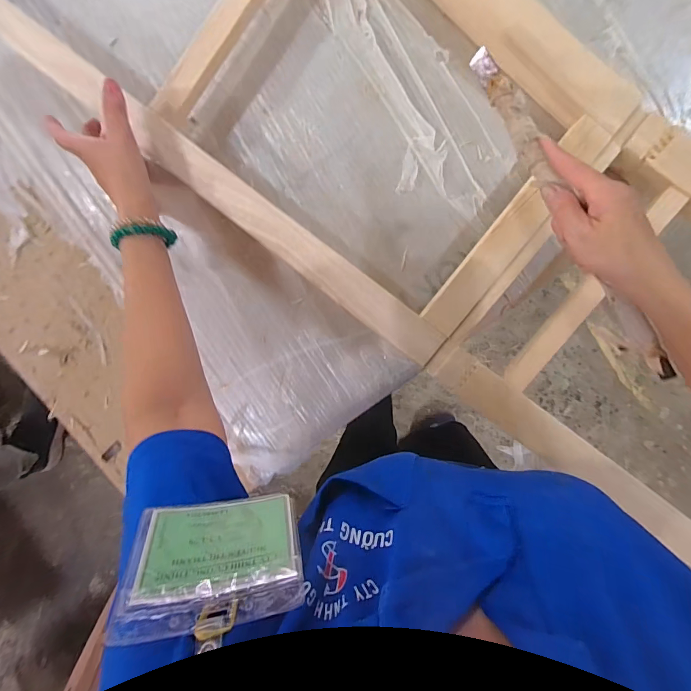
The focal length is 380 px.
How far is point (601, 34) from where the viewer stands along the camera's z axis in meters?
0.444

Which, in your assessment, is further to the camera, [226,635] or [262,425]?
[262,425]

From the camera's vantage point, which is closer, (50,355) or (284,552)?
(284,552)

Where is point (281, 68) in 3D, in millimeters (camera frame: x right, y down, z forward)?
(-76, -332, 461)

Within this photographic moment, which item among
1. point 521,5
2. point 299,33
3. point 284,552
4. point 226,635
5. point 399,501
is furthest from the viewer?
point 299,33

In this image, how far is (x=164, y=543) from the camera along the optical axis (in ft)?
0.788

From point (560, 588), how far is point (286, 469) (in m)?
0.377

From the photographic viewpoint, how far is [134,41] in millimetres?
453

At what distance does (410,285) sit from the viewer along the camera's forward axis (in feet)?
1.625

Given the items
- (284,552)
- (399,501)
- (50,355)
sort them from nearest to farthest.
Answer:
(284,552) → (399,501) → (50,355)

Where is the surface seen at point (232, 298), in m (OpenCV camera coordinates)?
(-0.145, -0.061, 0.494)

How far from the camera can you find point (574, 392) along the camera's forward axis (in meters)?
1.269

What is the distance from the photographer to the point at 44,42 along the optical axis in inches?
15.59

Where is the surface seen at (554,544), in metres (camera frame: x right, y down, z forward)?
(0.132, 0.126, 0.244)

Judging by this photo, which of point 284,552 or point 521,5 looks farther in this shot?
point 521,5

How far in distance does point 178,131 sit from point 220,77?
0.330 ft

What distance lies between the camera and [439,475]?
30.2 cm

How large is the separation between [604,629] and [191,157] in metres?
0.515

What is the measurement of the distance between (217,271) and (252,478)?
0.929ft

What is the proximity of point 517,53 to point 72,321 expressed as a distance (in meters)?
0.622

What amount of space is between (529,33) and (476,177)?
0.488 ft

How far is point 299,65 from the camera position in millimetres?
460

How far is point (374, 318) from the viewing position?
46.2cm
